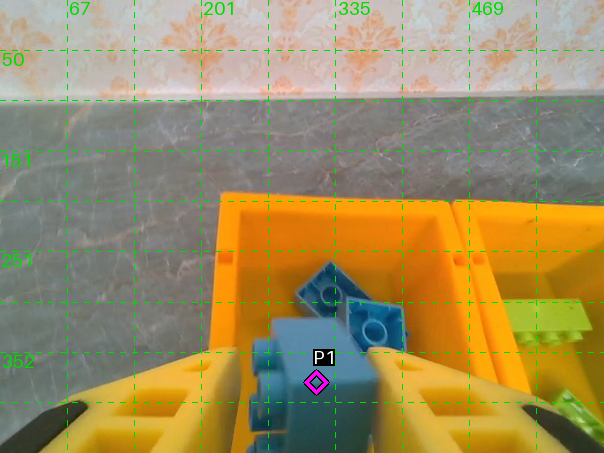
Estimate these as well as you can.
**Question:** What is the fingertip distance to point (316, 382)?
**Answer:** The fingertips are 2.0cm from point (316, 382).

